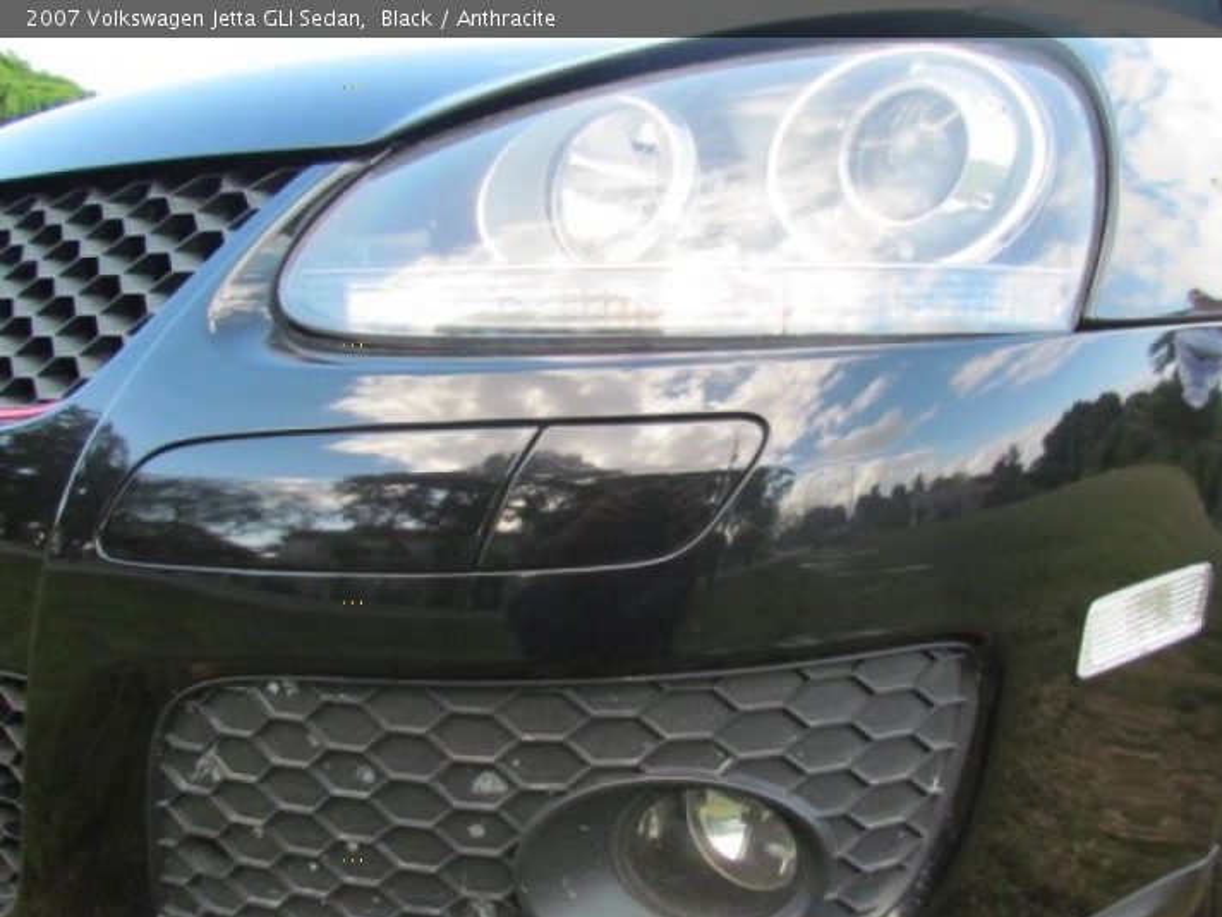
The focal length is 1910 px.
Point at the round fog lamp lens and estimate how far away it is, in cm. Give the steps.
Location: (711, 856)
Opposite edges: (618, 838), (805, 876)
Span in pixels = √((805 − 618)² + (876 − 838)²) = 191 px
Actual span ≈ 10.6 cm
Distance from the camera = focal length × actual span / span in pixels = 1910 × 10.6 / 191 = 106.0 cm
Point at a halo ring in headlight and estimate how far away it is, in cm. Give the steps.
Location: (956, 200)
Opposite edges: (768, 169), (1046, 148)
Span in pixels = √((1046 − 768)² + (169 − 148)²) = 279 px
Actual span ≈ 15.3 cm
Distance from the camera = focal length × actual span / span in pixels = 1910 × 15.3 / 279 = 104.7 cm
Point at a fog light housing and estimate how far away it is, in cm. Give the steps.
Location: (671, 878)
Opposite edges: (520, 888), (826, 868)
Span in pixels = √((826 − 520)² + (888 − 868)²) = 307 px
Actual span ≈ 16.9 cm
Distance from the camera = focal length × actual span / span in pixels = 1910 × 16.9 / 307 = 105.1 cm
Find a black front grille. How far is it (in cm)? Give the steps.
Location: (484, 765)
Opposite edges: (162, 847), (965, 744)
Span in pixels = √((965 − 162)² + (847 − 744)²) = 810 px
Actual span ≈ 44.3 cm
Distance from the camera = focal length × actual span / span in pixels = 1910 × 44.3 / 810 = 104.5 cm
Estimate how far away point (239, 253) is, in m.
1.081
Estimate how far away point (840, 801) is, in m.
1.030
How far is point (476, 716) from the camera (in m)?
1.022
